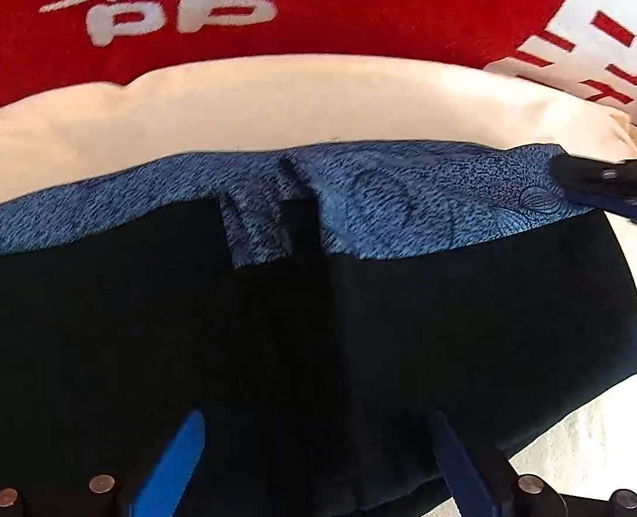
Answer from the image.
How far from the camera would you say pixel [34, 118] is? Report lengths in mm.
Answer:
192 mm
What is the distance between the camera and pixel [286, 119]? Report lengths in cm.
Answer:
21.6 cm
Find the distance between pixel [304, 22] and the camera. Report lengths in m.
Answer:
0.192 m
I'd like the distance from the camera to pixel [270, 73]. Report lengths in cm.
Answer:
22.0 cm
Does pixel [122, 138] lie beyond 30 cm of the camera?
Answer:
no
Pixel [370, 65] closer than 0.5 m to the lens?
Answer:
yes
